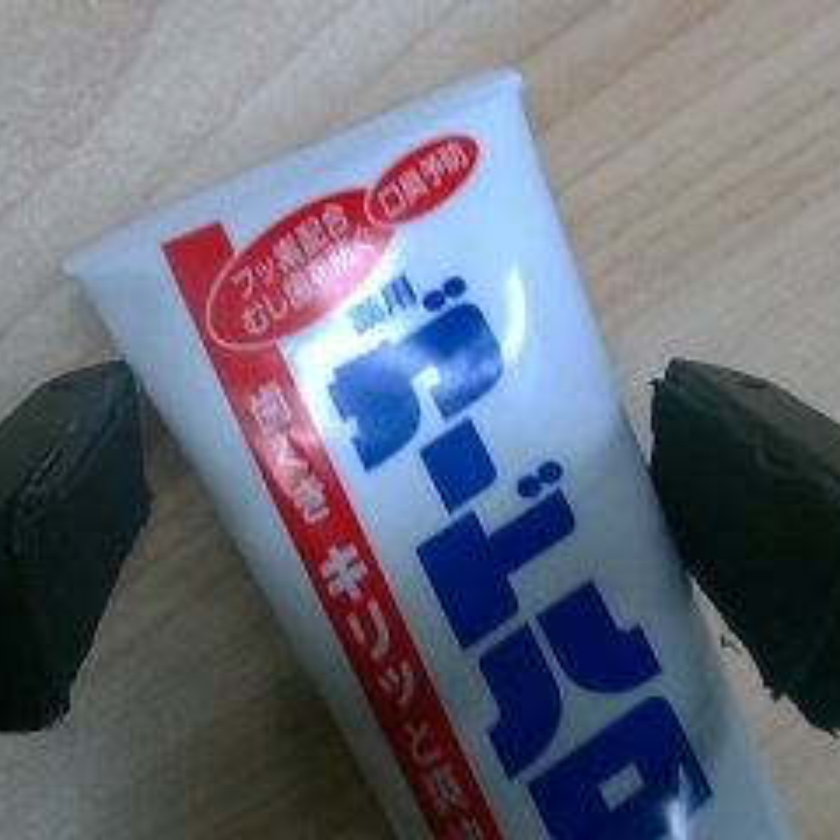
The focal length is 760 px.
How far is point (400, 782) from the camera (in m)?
0.085
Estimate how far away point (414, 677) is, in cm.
8.3
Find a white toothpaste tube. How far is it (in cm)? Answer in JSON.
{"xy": [439, 509], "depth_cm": 8.4}
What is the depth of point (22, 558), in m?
0.065
